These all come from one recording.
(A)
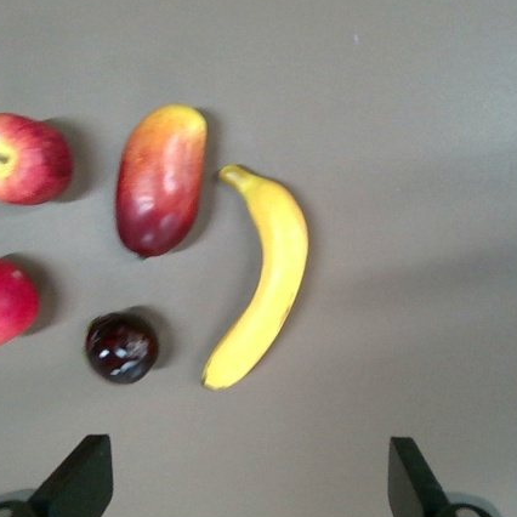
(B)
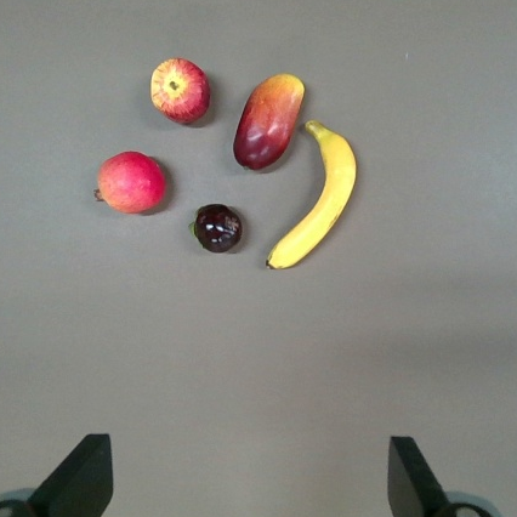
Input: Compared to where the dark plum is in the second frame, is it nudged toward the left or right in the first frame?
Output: left
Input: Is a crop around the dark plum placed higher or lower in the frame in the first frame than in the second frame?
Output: lower
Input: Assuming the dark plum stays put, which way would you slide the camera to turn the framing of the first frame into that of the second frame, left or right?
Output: left
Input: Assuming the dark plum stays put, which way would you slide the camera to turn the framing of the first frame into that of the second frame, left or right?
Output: left
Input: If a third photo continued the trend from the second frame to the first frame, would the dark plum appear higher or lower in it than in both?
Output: lower
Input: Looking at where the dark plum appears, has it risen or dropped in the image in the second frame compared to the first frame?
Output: risen
